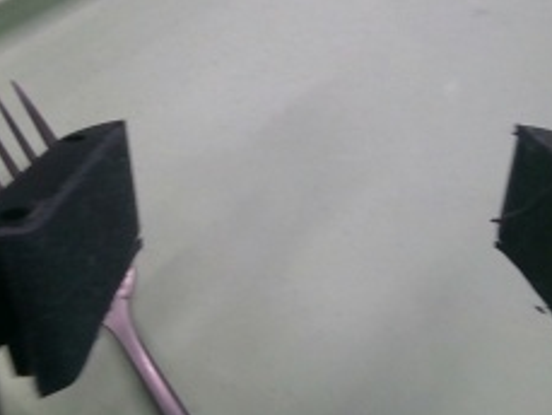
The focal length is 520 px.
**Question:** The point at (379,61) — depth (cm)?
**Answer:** 18.1 centimetres

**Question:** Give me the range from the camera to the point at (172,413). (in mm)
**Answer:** 133 millimetres

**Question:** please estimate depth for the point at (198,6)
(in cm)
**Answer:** 17.3 centimetres

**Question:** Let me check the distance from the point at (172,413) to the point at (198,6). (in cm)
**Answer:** 12.6 centimetres

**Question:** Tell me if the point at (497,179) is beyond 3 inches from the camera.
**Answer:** yep

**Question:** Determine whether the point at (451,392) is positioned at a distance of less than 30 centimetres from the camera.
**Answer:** yep

